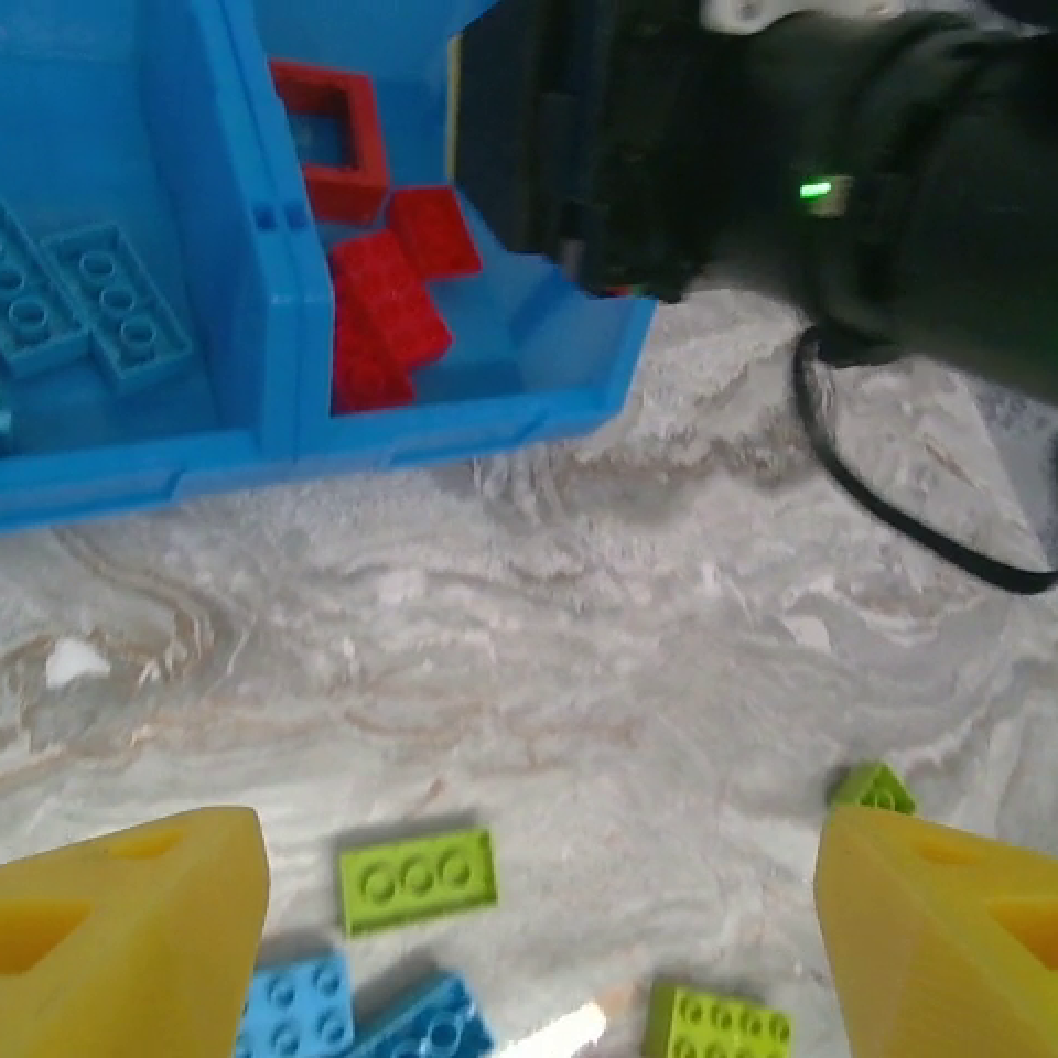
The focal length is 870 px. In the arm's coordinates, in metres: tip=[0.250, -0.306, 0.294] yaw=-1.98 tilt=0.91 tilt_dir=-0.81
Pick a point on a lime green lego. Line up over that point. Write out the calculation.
Lime green lego: at (402, 882)
Going straight down, the gripper lands at: (218, 862)
Offset right in the picture ≈ 0.069 m
Offset up in the picture ≈ -0.007 m
Picture right, in the arm's axes = (cos(yaw), sin(yaw)) = (cos(-1.98), sin(-1.98)) = (-0.398, -0.917)
Picture up, in the arm's axes = (-sin(yaw), cos(yaw)) = (0.917, -0.398)
Move = offset right × picture right + offset up × picture up = 0.069 × (-0.398, -0.917) + (-0.007) × (0.917, -0.398) = (-0.034, -0.060) m
Goal = tip + move = (0.250, -0.306) + (-0.034, -0.060) = (0.216, -0.366) m
Distance to move = √((-0.034)² + (-0.060)²) = 0.069 m
Already lined up (within 0.02 m)? 0.069 ≥ 0.02, so no
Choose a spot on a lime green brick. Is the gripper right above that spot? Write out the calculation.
Lime green brick: at (873, 787)
Going straight down, the gripper lands at: (218, 862)
Offset right in the picture ≈ 0.318 m
Offset up in the picture ≈ 0.036 m
Picture right, in the arm's axes = (cos(yaw), sin(yaw)) = (cos(-1.98), sin(-1.98)) = (-0.398, -0.917)
Picture up, in the arm's axes = (-sin(yaw), cos(yaw)) = (0.917, -0.398)
Move = offset right × picture right + offset up × picture up = 0.318 × (-0.398, -0.917) + 0.036 × (0.917, -0.398) = (-0.094, -0.306) m
Goal = tip + move = (0.250, -0.306) + (-0.094, -0.306) = (0.156, -0.612) m
Distance to move = √((-0.094)² + (-0.306)²) = 0.320 m
Lined up (within 0.02 m)? 0.320 ≥ 0.02, so no
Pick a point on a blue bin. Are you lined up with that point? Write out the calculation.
Blue bin: at (128, 115)
Going straight down, the gripper lands at: (218, 862)
Offset right in the picture ≈ -0.082 m
Offset up in the picture ≈ 0.317 m
Picture right, in the arm's axes = (cos(yaw), sin(yaw)) = (cos(-1.98), sin(-1.98)) = (-0.398, -0.917)
Picture up, in the arm's axes = (-sin(yaw), cos(yaw)) = (0.917, -0.398)
Move = offset right × picture right + offset up × picture up = -0.082 × (-0.398, -0.917) + 0.317 × (0.917, -0.398) = (0.323, -0.051) m
Goal = tip + move = (0.250, -0.306) + (0.323, -0.051) = (0.573, -0.357) m
Distance to move = √(0.323² + (-0.051)²) = 0.327 m
Lined up (within 0.02 m)? 0.327 ≥ 0.02, so no
